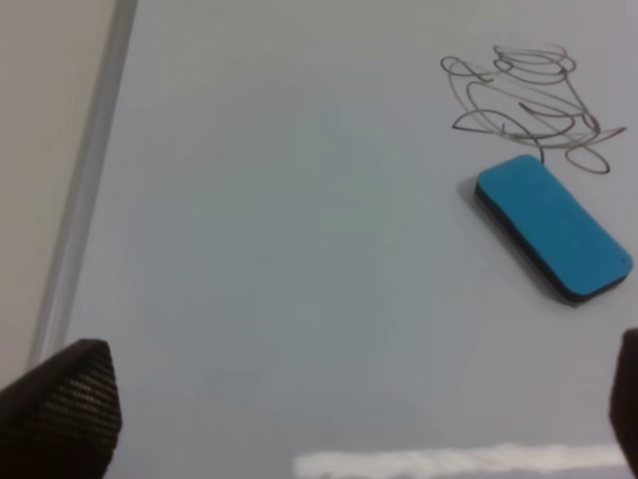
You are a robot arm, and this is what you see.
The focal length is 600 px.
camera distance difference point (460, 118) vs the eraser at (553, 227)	7 cm
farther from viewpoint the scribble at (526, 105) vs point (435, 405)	the scribble at (526, 105)
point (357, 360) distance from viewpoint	35 cm
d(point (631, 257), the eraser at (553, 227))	5 cm
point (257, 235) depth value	40 cm
